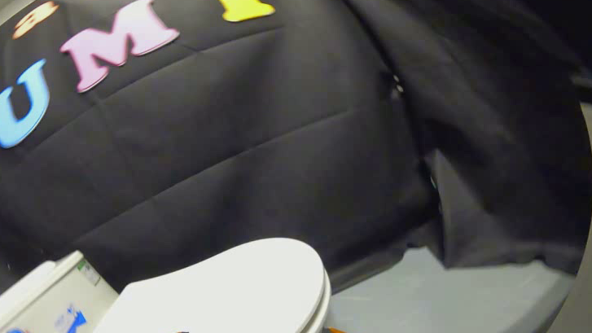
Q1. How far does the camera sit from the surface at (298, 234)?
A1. 771 millimeters.

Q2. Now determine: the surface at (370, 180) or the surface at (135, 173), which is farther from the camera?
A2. The surface at (370, 180).

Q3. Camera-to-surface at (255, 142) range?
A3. 739 millimeters.

